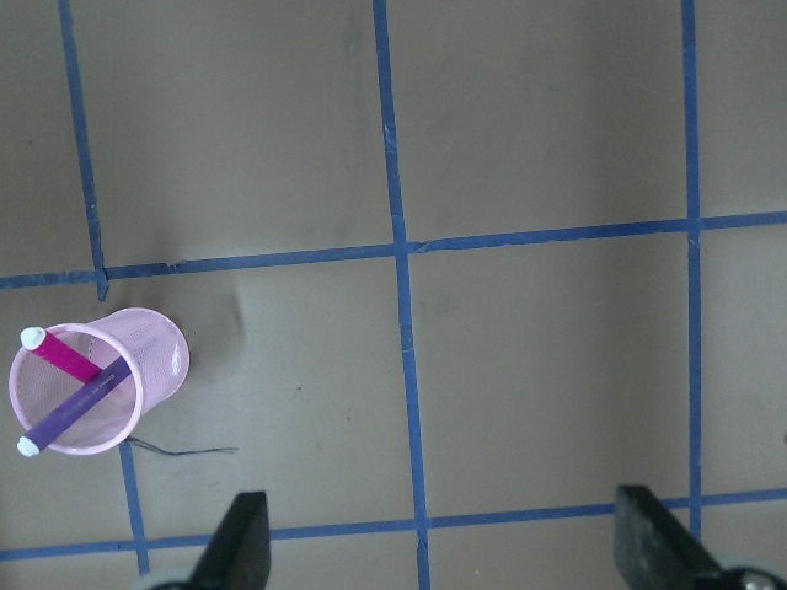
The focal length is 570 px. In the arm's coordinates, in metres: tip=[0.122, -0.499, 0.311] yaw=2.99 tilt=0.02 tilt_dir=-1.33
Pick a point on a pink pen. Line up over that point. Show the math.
Pink pen: at (37, 338)
Going straight down, the gripper lands at: (415, 338)
Error right in the picture ≈ -0.241 m
Error up in the picture ≈ 0.022 m
Picture right, in the arm's axes = (cos(yaw), sin(yaw)) = (cos(2.99), sin(2.99)) = (-0.989, 0.151)
Picture up, in the arm's axes = (-sin(yaw), cos(yaw)) = (-0.151, -0.989)
Move = error right · picture right + error up · picture up = -0.241 · (-0.989, 0.151) + 0.022 · (-0.151, -0.989) = (0.235, -0.058) m
New position = tip + move = (0.122, -0.499) + (0.235, -0.058) = (0.357, -0.557) m
Length of the move = √(0.235² + (-0.058)²) = 0.242 m
Lined up before moving (within 0.02 m)? 0.242 ≥ 0.02, so no
